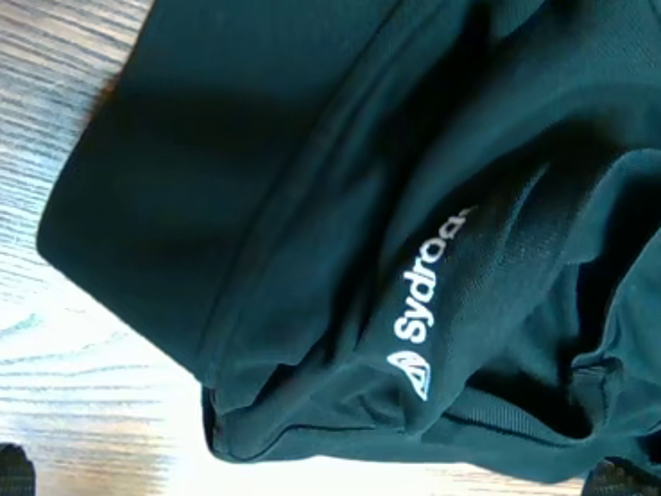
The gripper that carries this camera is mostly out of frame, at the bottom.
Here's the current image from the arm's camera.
Find: distance between gripper tips and the fabric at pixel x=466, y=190.
A) 0.05 meters B) 0.09 meters C) 0.03 meters
B)
